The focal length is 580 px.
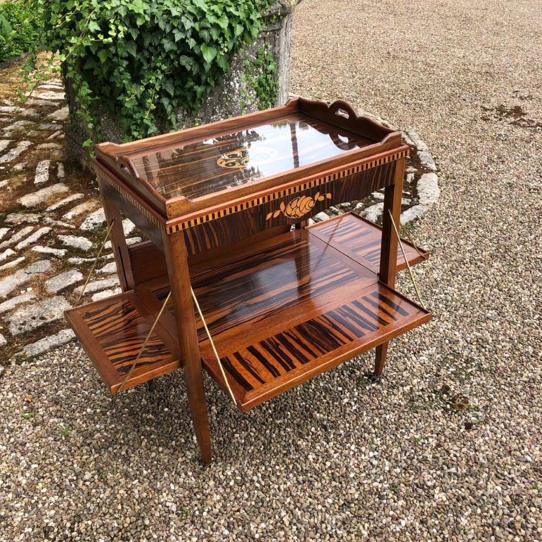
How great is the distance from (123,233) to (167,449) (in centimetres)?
95

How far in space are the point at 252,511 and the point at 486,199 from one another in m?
3.23

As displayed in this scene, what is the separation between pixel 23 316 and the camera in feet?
10.7

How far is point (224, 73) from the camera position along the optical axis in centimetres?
423

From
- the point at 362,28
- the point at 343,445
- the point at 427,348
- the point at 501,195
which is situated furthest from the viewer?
the point at 362,28

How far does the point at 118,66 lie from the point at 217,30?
0.70m

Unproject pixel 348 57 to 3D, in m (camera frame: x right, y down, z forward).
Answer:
(1.03, -2.81, 7.65)

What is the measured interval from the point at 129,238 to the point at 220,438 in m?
1.86

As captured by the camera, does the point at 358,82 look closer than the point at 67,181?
No

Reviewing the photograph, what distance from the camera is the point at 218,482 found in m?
2.37

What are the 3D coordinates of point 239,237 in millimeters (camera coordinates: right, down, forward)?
(-114, -119, 2086)

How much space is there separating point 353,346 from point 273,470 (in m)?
0.64

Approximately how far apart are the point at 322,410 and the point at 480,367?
88 centimetres

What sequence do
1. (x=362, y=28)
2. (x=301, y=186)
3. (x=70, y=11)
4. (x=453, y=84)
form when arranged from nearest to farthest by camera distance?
1. (x=301, y=186)
2. (x=70, y=11)
3. (x=453, y=84)
4. (x=362, y=28)

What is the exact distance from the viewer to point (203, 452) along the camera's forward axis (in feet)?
7.87

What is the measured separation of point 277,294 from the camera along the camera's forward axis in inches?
105

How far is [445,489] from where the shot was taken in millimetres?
2337

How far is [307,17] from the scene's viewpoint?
934 cm

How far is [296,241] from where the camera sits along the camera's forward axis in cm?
303

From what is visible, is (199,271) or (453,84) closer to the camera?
(199,271)

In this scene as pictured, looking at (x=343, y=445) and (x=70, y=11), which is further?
(x=70, y=11)

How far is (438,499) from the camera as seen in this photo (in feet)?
7.53

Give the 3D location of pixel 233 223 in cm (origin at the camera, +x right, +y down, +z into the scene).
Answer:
(-13, -17, 204)
